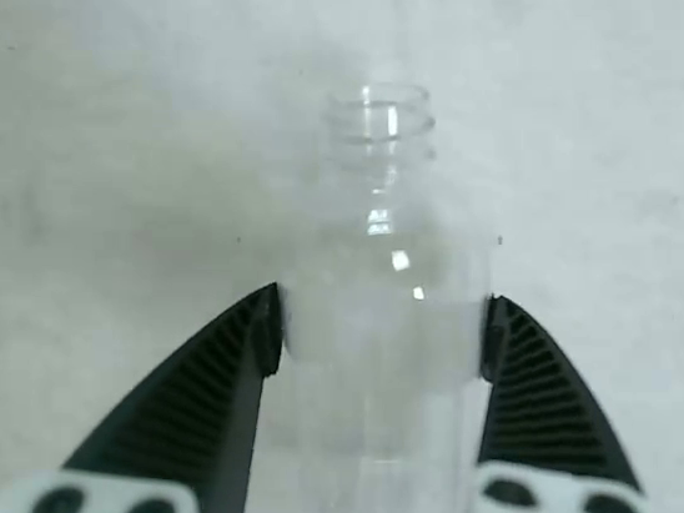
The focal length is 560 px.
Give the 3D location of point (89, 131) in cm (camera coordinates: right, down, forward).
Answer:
(-5.7, -2.8, 12.8)

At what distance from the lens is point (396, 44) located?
0.391ft

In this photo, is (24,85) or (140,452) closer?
(140,452)

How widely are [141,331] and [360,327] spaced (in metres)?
0.06

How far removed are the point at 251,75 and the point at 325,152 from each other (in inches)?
0.91

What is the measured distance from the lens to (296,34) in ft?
0.39

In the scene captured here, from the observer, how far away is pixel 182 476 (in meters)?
0.09

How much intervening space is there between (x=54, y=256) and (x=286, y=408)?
0.236ft

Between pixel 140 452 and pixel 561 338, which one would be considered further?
pixel 561 338

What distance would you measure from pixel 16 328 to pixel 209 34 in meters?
0.09

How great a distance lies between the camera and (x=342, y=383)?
0.15m

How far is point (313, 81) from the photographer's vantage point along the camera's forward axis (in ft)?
0.40

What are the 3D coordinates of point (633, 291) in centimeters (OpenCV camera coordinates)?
(7.3, 0.9, 14.1)

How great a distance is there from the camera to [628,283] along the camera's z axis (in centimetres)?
14.0

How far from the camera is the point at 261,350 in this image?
0.12 metres

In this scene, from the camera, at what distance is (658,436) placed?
0.16m
